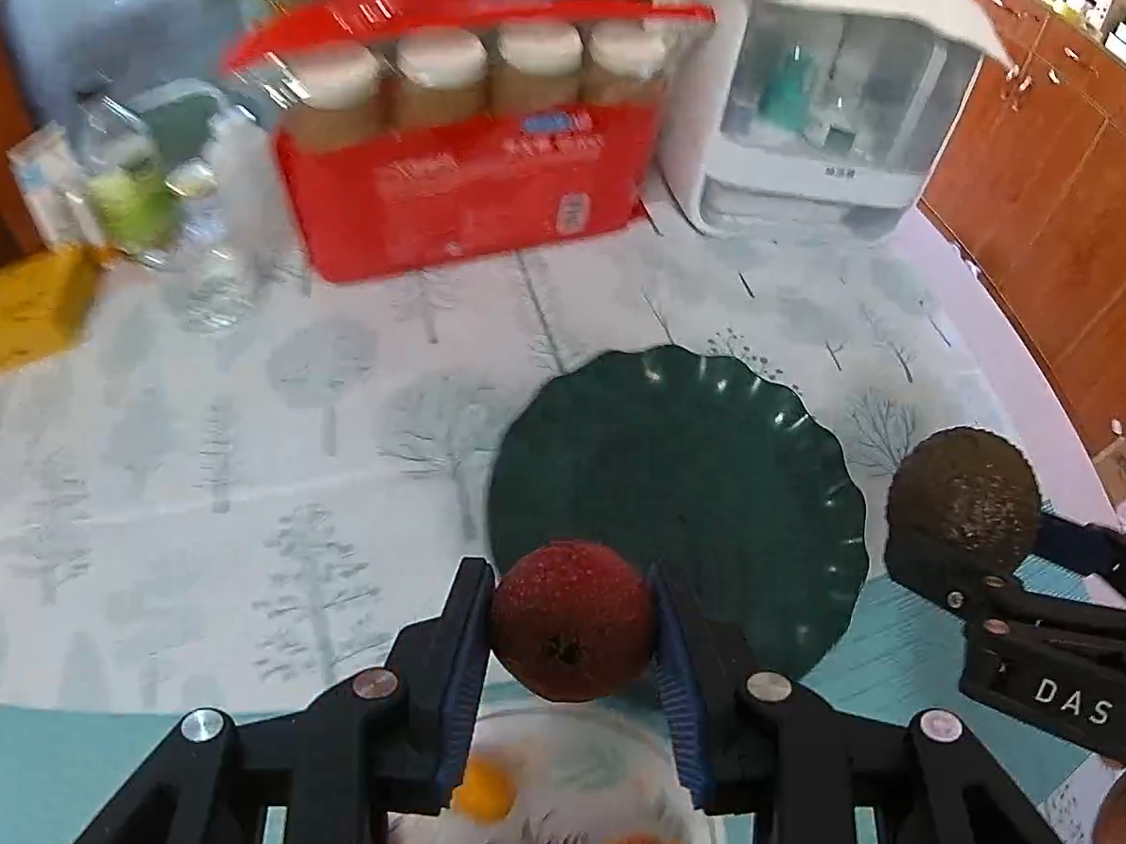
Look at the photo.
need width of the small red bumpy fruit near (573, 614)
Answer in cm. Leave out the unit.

3.1

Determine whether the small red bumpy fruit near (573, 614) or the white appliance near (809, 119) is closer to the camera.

small red bumpy fruit

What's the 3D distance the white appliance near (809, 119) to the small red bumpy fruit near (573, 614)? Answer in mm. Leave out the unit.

475

